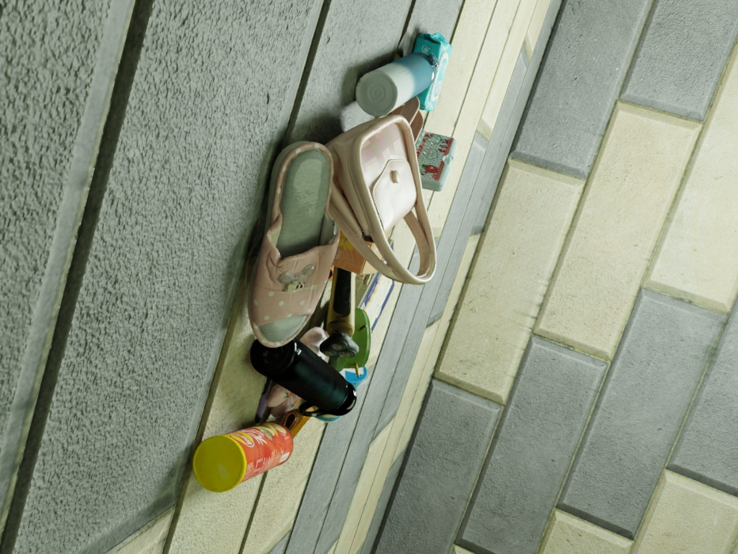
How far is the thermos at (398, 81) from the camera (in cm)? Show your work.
Edges: (358, 105), (429, 60)
Physical size across the view ≈ 12.7 cm
Apparent size = √((429 - 358)² + (105 - 60)²) = 84 px
Focal length ≈ 730 px
Depth = focal length × physical size / apparent size = 730 × 12.7 / 84 = 110.4 cm
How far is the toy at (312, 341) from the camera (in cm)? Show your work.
Edges: (324, 330), (275, 417)
Physical size across the view ≈ 16.1 cm
Apparent size = √((324 - 275)² + (417 - 330)²) = 100 px
Depth = focal length × physical size / apparent size = 730 × 16.1 / 100 = 117.5 cm
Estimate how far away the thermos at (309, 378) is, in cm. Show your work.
Edges: (254, 340), (352, 406)
Physical size across the view ≈ 17.5 cm
Apparent size = √((352 - 254)² + (406 - 340)²) = 118 px
Depth = focal length × physical size / apparent size = 730 × 17.5 / 118 = 108.3 cm
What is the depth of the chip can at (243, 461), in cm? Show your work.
Edges: (194, 476), (287, 429)
Physical size across the view ≈ 14.6 cm
Apparent size = √((287 - 194)² + (476 - 429)²) = 104 px
Depth = focal length × physical size / apparent size = 730 × 14.6 / 104 = 102.5 cm
